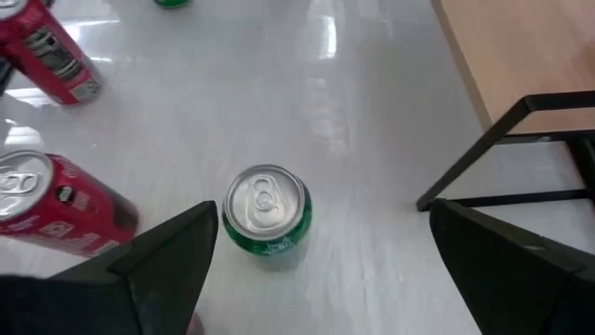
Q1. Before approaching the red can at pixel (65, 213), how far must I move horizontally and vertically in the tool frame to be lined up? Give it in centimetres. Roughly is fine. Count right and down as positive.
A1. [-18, 5]

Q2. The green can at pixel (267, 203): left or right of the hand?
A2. left

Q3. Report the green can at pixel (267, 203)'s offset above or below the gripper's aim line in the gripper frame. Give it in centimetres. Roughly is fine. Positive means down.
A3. 4

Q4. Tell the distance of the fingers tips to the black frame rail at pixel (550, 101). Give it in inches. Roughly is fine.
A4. 6

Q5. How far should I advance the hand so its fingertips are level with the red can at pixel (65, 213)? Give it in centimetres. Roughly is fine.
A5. 10

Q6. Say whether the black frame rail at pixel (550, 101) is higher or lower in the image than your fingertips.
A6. higher

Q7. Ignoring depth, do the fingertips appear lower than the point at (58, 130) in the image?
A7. yes

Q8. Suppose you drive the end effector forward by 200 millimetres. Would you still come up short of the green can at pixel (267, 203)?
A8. no

